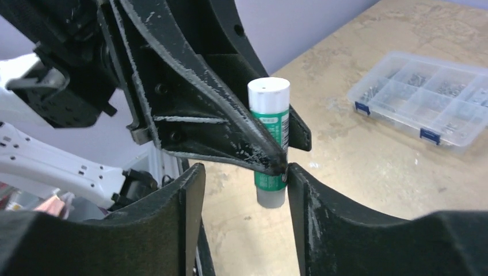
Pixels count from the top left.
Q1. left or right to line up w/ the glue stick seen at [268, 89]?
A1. Right

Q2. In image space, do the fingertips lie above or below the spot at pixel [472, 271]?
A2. Above

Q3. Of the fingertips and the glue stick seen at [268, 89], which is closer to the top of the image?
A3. The glue stick seen at [268, 89]

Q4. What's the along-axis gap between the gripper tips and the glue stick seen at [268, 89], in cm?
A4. 1.2 cm

